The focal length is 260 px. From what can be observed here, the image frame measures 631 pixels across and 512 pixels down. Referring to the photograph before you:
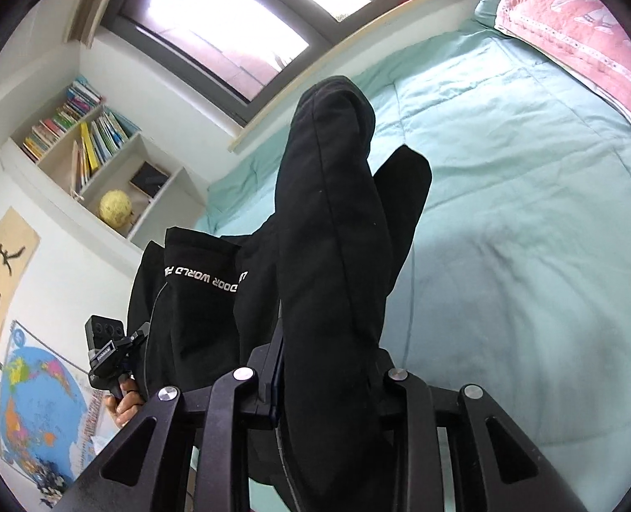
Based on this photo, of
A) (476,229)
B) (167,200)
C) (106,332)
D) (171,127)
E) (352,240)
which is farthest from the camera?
(167,200)

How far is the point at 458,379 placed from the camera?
0.20 meters

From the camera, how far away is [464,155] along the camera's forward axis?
35.2 cm

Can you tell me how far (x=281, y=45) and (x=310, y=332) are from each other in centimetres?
115.8

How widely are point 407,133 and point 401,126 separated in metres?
0.05

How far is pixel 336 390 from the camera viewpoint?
0.227 feet

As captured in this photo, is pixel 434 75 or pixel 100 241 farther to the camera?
pixel 100 241

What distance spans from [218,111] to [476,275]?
50.18 inches

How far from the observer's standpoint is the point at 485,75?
377 mm

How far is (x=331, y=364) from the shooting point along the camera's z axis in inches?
2.88

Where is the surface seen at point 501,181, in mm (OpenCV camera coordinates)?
(259, -106, 278)

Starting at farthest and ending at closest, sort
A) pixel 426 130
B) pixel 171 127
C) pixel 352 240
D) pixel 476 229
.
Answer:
1. pixel 171 127
2. pixel 426 130
3. pixel 476 229
4. pixel 352 240

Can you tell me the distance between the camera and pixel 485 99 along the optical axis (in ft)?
1.17

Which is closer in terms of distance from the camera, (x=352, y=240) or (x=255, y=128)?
(x=352, y=240)

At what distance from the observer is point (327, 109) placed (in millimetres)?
108

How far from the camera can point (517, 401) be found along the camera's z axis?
0.14 metres

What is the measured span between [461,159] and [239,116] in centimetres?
110.2

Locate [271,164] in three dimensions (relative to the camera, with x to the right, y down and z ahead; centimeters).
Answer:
(-18.7, -39.2, 104.4)

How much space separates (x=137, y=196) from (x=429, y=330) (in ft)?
5.03

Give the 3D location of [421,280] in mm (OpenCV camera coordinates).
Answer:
(130, 30, 297)

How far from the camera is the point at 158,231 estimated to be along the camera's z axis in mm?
1278

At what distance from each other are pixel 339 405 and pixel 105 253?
1.38m

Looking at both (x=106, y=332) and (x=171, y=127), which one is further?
(x=171, y=127)
